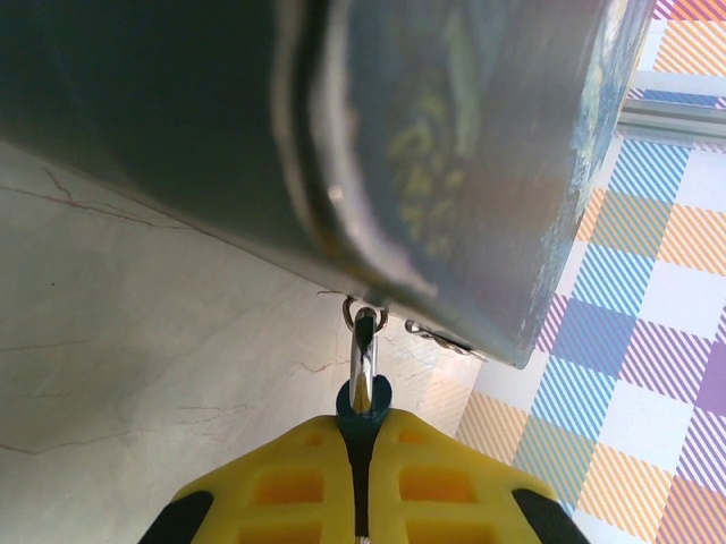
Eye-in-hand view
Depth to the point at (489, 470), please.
roughly 67 mm
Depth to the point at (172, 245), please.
roughly 102 mm
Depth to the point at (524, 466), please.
roughly 600 mm
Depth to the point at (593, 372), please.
roughly 604 mm
